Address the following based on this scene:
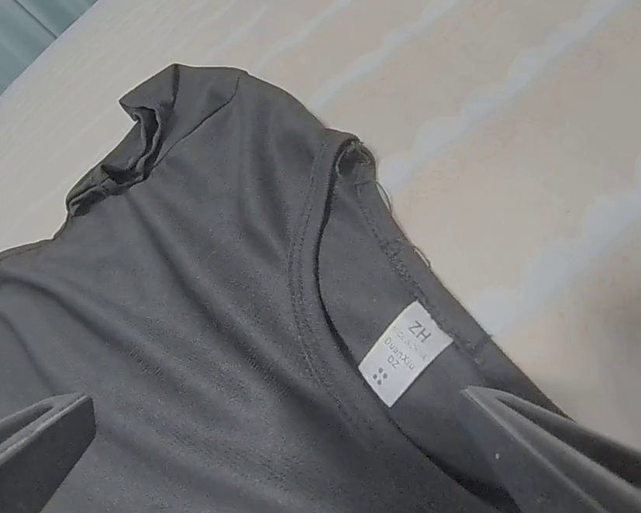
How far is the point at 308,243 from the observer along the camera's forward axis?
17.5 centimetres

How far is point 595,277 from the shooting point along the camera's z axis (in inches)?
4.72

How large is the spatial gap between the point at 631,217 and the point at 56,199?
0.414 meters

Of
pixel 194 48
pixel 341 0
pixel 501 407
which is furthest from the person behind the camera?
pixel 194 48

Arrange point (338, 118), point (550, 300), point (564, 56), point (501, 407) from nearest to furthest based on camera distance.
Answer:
1. point (501, 407)
2. point (550, 300)
3. point (564, 56)
4. point (338, 118)

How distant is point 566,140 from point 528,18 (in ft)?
0.270

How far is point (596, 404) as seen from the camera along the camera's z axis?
0.347 feet

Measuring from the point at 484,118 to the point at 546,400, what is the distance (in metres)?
0.114

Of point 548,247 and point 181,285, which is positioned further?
point 181,285

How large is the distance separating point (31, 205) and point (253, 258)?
32.9 cm

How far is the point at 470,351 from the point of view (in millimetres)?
128

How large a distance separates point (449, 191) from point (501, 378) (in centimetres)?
7.4

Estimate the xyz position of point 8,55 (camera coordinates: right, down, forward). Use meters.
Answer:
(-1.226, -0.770, 1.161)

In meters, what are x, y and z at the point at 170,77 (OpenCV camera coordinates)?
(-0.123, -0.148, 0.296)

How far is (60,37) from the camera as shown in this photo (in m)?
0.920

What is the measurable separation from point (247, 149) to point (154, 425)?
151 mm

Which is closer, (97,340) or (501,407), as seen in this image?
(501,407)

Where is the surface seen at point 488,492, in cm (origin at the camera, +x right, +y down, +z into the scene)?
(5.0, 7.0, 10.8)

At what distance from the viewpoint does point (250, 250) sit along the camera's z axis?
187 millimetres

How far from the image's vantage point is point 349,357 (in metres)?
0.147

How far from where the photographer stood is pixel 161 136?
265 millimetres

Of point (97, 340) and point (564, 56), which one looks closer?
point (564, 56)

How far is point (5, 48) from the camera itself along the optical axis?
1.137 meters
